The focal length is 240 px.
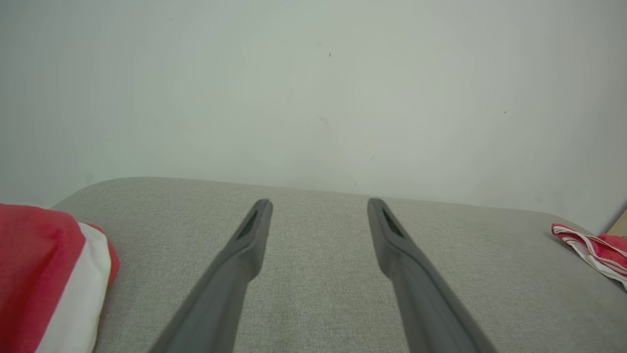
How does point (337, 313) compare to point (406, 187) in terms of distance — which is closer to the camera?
point (337, 313)

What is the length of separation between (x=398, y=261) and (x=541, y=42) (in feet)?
2.97

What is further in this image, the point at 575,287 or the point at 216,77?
the point at 216,77

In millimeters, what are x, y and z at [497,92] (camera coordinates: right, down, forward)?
(527, -226, 667)

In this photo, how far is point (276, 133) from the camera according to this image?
2.050 ft

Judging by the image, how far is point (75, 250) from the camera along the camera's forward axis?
17.3 cm

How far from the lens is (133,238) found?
25.3cm

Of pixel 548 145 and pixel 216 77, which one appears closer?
pixel 216 77

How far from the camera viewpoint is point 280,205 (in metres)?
0.35

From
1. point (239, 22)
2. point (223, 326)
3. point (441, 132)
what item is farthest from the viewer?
point (441, 132)

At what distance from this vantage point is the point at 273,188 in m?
0.41

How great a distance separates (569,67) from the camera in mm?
662

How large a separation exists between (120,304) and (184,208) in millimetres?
144

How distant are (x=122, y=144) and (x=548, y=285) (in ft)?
2.78

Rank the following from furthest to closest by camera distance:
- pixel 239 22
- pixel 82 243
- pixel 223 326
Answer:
1. pixel 239 22
2. pixel 82 243
3. pixel 223 326

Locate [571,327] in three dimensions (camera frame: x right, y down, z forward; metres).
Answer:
(0.267, 0.160, 0.228)

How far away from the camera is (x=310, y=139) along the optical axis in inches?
25.42

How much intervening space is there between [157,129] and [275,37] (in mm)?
357

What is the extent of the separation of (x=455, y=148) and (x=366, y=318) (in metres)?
0.68

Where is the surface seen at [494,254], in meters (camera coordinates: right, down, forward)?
(0.250, 0.114, 0.322)

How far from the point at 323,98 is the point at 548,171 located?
86.4cm

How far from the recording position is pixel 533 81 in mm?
667

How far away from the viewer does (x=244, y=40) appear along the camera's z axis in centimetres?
52.8
